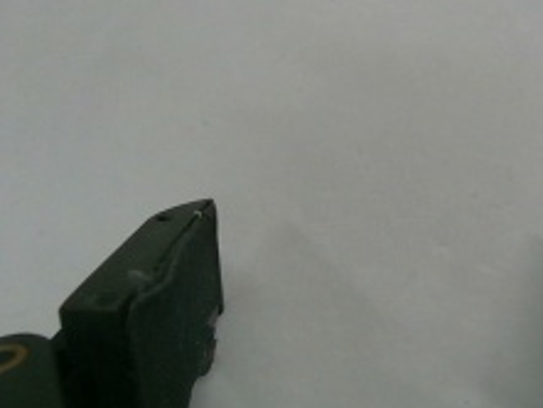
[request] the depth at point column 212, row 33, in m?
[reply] The camera is 0.154 m from point column 212, row 33.
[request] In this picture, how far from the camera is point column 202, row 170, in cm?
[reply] That's 13.3 cm.
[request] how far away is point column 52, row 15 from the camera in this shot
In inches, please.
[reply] Roughly 6.4 in from the viewpoint.
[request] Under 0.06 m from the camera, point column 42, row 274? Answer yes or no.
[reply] No.
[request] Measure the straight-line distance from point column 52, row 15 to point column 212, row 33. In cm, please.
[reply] Roughly 4.6 cm in a straight line.
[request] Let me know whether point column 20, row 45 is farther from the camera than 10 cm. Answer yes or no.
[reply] Yes.
